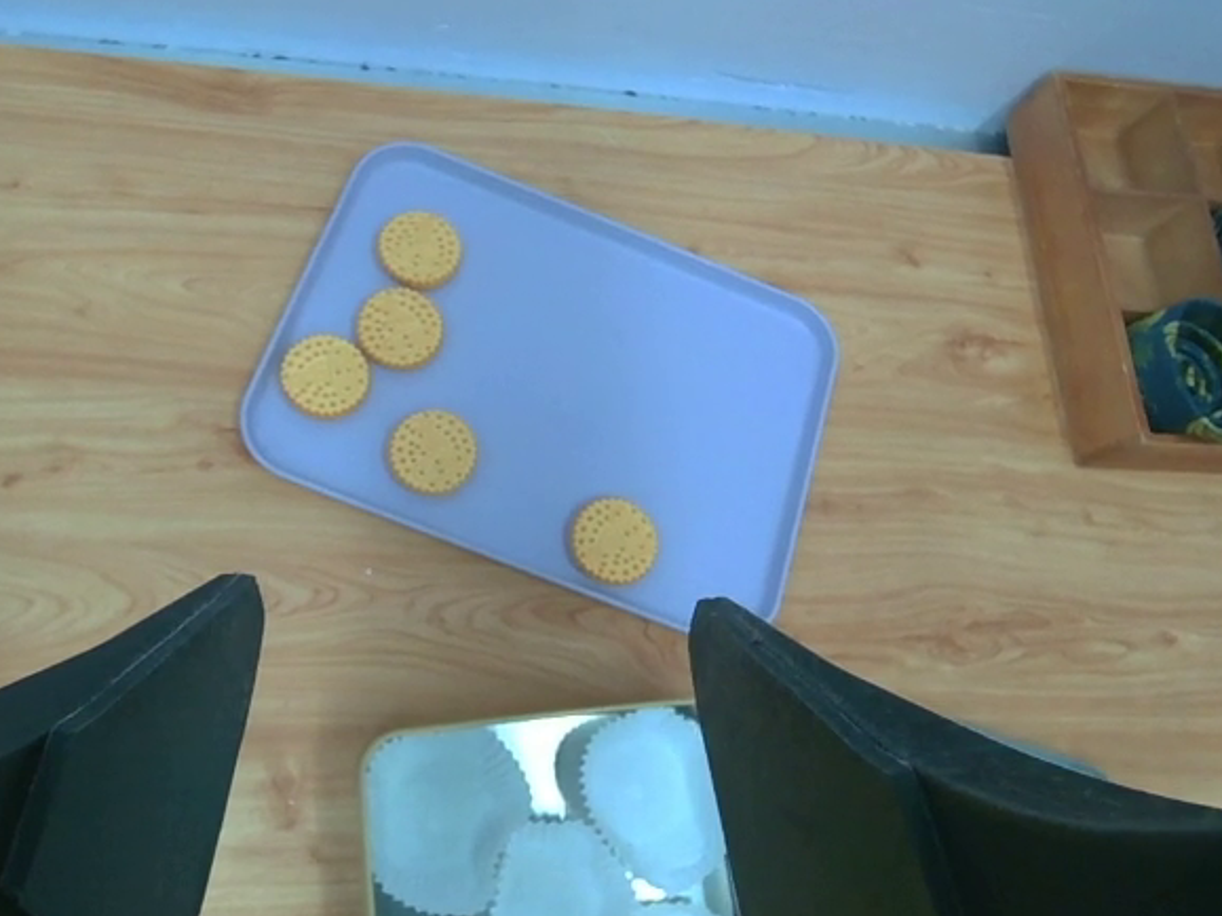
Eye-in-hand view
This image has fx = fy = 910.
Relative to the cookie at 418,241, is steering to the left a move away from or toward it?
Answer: toward
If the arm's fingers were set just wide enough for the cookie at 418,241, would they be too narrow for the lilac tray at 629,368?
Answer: yes
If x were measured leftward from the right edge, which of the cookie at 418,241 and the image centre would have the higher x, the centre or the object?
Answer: the object
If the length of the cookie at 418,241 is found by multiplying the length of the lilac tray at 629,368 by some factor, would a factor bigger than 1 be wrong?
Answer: yes
